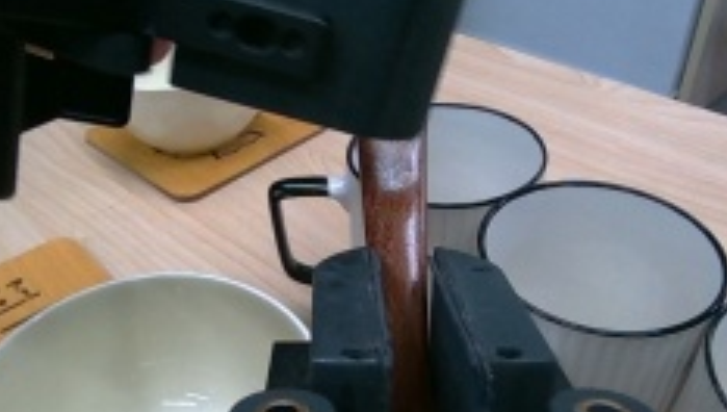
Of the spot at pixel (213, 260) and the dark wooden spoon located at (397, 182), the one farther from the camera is the spot at pixel (213, 260).
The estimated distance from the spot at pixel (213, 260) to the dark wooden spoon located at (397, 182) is 32 centimetres.
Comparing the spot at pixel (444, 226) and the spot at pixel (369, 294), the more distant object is the spot at pixel (444, 226).
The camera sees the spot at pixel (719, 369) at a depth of 23 centimetres.
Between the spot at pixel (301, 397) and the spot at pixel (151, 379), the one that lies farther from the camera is the spot at pixel (151, 379).
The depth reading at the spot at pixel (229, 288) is 25 centimetres.
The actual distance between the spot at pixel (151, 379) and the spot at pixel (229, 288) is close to 5 centimetres.
